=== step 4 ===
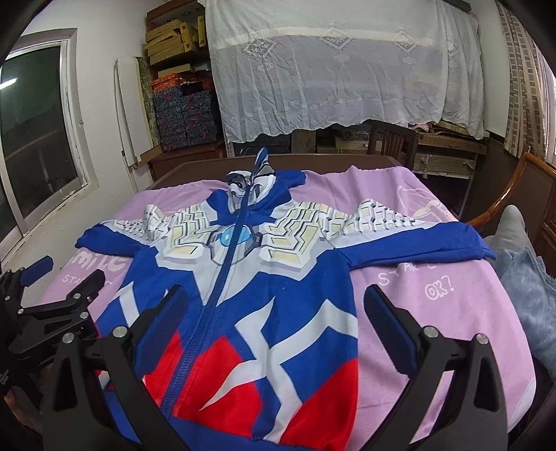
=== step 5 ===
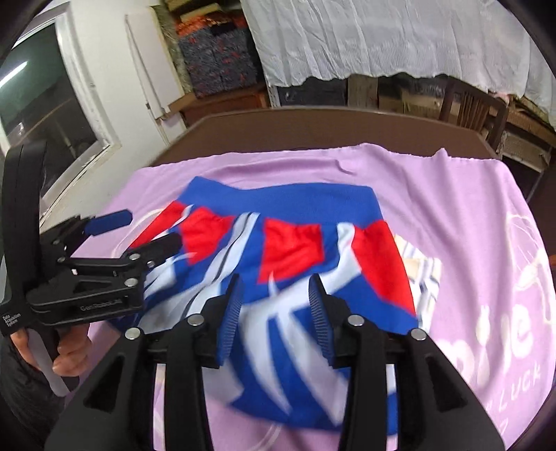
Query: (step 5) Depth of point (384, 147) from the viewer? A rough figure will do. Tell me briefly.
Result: I'd say 33 cm.
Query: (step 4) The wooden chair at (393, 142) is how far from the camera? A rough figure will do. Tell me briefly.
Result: I'd estimate 91 cm.
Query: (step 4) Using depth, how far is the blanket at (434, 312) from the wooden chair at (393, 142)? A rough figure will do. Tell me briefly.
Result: Roughly 98 cm in a straight line.
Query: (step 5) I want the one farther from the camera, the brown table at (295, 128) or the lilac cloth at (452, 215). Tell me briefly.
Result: The brown table is deeper.
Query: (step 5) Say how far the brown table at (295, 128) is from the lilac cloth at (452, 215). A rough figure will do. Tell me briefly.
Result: ~35 cm
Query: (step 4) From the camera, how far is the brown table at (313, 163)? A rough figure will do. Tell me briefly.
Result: Its depth is about 65 cm.
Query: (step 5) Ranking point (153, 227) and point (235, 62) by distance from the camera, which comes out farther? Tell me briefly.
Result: Probably point (235, 62).
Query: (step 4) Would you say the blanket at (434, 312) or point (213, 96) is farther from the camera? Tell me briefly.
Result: Point (213, 96) is further away.
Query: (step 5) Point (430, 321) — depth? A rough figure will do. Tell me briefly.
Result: Looks like 13 cm.
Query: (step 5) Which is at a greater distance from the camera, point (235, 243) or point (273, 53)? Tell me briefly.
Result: That would be point (273, 53).
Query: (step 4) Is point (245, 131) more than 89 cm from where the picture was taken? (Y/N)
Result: Y
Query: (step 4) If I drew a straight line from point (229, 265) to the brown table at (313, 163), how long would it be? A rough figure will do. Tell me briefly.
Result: It comes to 47 cm.
